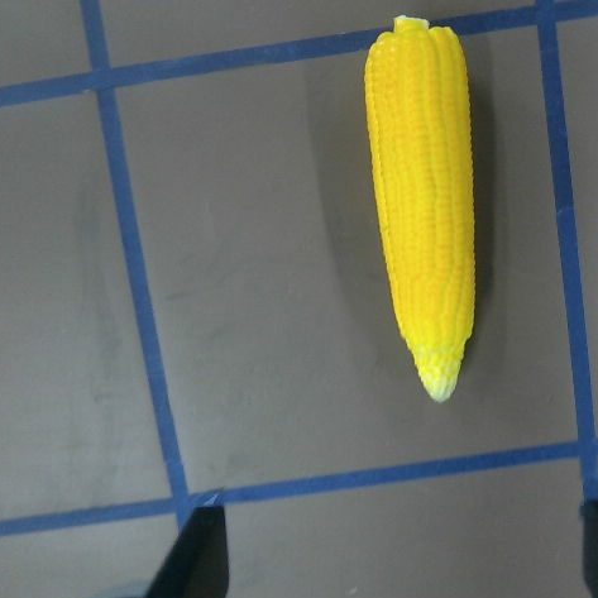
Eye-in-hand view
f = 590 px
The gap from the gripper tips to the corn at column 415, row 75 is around 19 centimetres.
